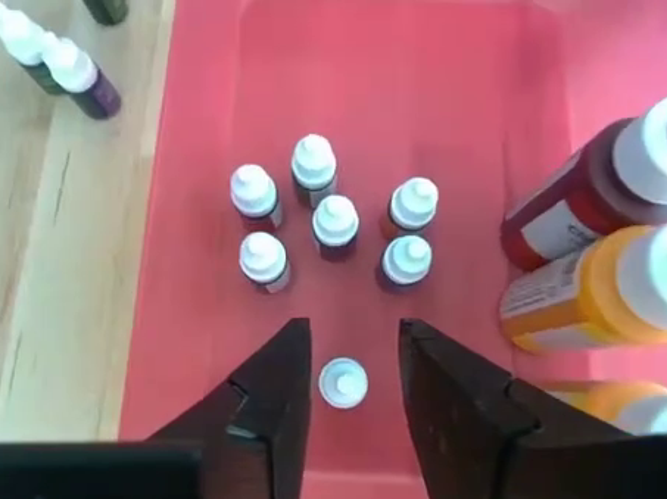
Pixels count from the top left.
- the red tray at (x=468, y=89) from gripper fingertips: 18 cm.
